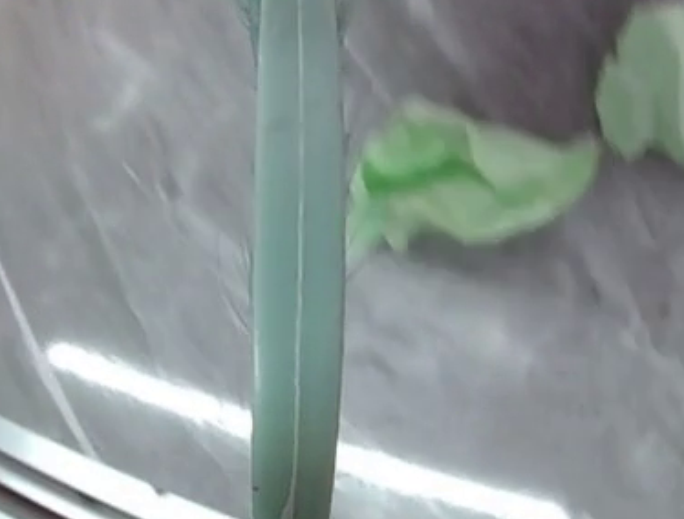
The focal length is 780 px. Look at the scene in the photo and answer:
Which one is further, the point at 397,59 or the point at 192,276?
the point at 192,276

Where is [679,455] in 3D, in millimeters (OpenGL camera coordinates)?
(121, -71, -249)

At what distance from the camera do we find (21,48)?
292 millimetres

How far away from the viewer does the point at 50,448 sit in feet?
1.003

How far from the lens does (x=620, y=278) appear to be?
0.249 metres

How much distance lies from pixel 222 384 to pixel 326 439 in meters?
0.212

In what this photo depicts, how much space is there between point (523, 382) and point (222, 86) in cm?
15.0

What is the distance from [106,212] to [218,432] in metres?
0.094

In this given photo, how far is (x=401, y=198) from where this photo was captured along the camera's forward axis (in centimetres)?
24.6

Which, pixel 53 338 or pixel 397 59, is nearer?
pixel 397 59

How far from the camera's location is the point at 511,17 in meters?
0.250

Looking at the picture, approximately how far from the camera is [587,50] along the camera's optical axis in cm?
24.5

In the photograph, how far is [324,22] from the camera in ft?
0.275

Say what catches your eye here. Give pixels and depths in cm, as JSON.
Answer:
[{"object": "scraps", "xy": [454, 176], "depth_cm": 24.4}, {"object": "brush", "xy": [295, 258], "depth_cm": 7.7}]

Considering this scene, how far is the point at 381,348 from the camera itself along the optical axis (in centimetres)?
27.0

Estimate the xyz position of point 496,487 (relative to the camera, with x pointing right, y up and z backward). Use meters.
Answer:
(0.056, -0.082, -0.265)

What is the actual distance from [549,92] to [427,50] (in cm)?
4.4

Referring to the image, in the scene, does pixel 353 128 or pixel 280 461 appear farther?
pixel 353 128
